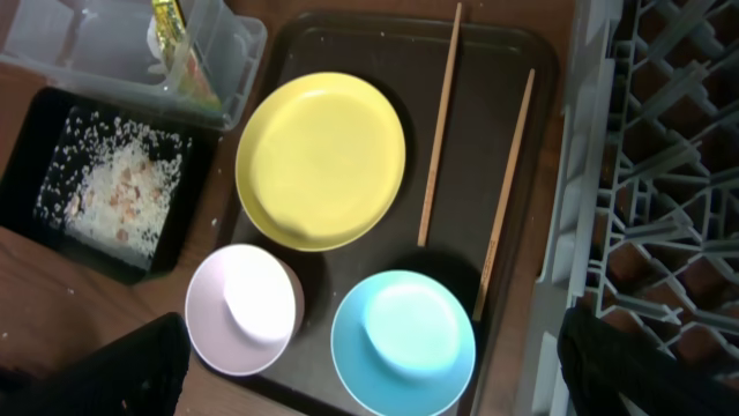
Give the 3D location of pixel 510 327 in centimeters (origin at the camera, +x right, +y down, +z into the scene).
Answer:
(12.7, 10.7, 32.8)

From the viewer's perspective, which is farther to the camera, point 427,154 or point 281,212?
point 281,212

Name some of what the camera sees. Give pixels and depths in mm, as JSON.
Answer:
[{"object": "blue bowl", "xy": [403, 340], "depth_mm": 347}]

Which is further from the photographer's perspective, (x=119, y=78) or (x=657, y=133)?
(x=119, y=78)

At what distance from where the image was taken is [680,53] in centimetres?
31.4

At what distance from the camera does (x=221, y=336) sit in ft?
1.254

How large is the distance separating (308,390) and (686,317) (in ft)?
1.080

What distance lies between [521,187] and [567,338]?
0.270 metres

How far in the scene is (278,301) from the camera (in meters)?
0.382

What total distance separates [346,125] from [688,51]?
0.307 metres

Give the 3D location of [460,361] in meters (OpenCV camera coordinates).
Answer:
(0.080, 0.131, 0.315)

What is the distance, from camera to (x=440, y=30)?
0.381 m

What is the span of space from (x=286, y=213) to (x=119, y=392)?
331mm

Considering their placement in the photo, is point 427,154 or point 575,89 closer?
point 575,89

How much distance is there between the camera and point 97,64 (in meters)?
0.509

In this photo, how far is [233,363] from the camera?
0.363 metres

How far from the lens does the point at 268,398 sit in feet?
1.232

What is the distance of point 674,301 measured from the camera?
0.293m
